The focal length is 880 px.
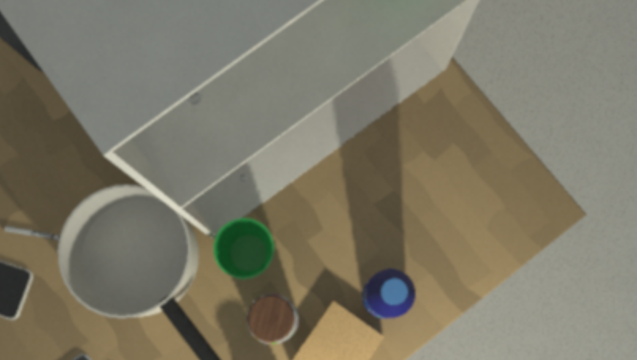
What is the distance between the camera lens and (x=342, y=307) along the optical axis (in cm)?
116.4

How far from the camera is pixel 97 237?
3.951ft

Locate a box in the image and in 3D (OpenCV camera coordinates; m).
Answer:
[337,351], at (0.025, 0.226, 1.154)

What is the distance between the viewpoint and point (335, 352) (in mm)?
1154

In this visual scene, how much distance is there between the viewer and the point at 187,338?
1.084 meters

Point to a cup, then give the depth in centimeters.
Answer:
(244, 248), 120.1 centimeters

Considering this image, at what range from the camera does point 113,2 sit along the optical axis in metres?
0.616

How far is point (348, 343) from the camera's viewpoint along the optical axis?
1.156 meters

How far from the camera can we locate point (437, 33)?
45.62 inches
